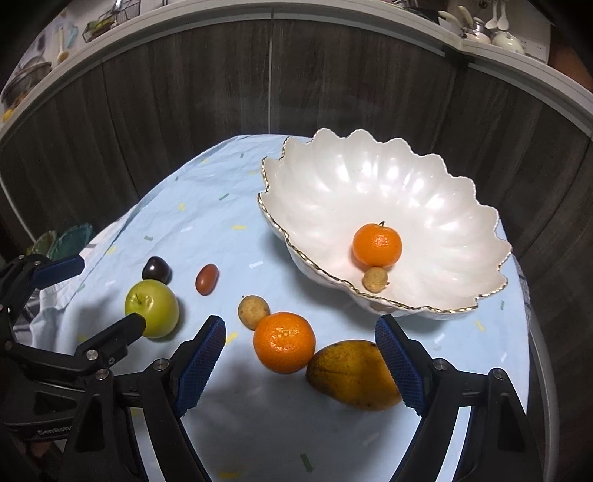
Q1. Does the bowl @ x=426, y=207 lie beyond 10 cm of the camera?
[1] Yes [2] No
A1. [1] Yes

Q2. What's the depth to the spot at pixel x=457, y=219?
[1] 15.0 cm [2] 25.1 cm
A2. [2] 25.1 cm

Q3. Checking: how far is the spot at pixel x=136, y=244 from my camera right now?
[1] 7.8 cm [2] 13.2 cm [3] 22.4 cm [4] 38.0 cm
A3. [3] 22.4 cm

